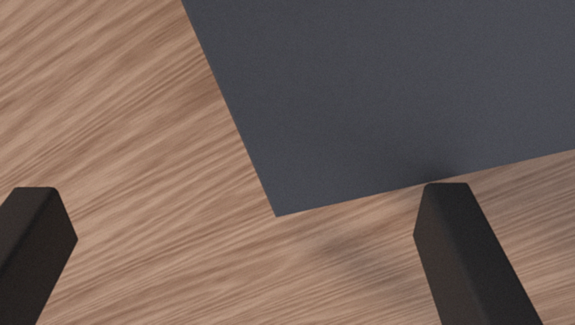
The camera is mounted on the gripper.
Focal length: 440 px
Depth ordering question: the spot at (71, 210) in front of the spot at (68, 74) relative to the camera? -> No.
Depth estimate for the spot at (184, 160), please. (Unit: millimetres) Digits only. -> 150
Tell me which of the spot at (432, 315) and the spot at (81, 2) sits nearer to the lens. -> spot at (81, 2)
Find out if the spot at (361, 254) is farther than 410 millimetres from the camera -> No.
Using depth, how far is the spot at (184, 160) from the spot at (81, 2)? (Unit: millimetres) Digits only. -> 57
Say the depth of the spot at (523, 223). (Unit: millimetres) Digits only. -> 170
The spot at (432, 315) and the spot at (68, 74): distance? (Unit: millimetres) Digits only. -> 183
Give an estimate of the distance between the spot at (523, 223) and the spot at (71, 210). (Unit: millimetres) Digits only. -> 173
